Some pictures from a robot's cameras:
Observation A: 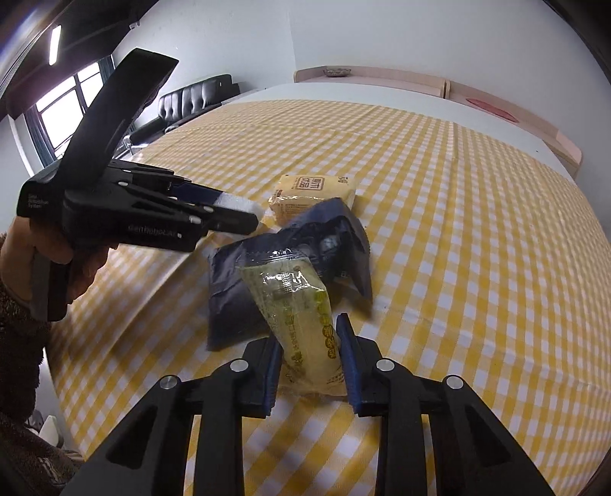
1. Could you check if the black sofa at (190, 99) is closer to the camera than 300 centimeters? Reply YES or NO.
YES
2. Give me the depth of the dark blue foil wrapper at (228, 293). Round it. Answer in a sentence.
The photo places the dark blue foil wrapper at (228, 293) at a depth of 14 centimeters.
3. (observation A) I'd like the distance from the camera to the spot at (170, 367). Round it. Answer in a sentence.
The distance from the camera to the spot at (170, 367) is 14 centimeters.
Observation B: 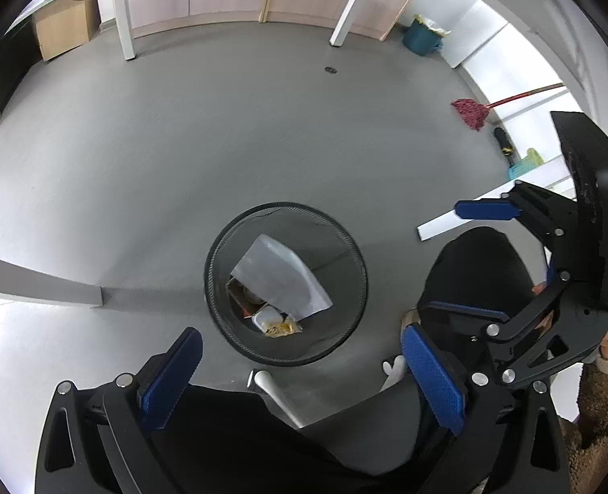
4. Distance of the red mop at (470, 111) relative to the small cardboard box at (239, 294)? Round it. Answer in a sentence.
The estimated distance from the red mop at (470, 111) to the small cardboard box at (239, 294) is 157 centimeters.
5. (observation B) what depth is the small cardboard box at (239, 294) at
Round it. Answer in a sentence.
The distance between the camera and the small cardboard box at (239, 294) comes out to 53 centimeters.
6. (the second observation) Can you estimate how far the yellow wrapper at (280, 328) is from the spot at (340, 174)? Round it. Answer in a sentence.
From the spot at (340, 174) to the yellow wrapper at (280, 328) it is 50 centimeters.
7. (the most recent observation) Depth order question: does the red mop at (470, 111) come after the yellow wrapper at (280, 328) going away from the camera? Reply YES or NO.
YES
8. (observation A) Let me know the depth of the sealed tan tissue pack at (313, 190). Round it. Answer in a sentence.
Relative to the camera, the sealed tan tissue pack at (313, 190) sits at a depth of 19 centimeters.
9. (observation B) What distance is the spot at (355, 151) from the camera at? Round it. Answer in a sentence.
The spot at (355, 151) is at a depth of 80 centimeters.
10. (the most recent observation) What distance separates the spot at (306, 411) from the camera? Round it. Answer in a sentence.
From where the picture was taken, the spot at (306, 411) is about 56 centimeters away.
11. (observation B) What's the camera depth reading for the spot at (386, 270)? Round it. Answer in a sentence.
From where the picture was taken, the spot at (386, 270) is about 72 centimeters away.
